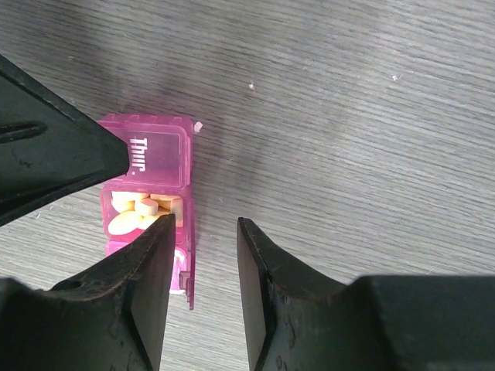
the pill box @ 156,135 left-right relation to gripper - Left.
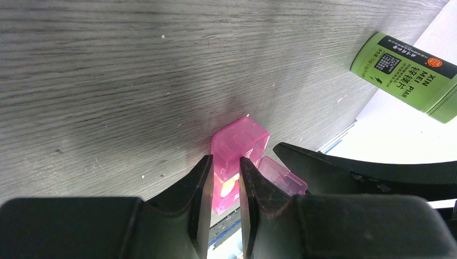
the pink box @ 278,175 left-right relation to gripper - Right.
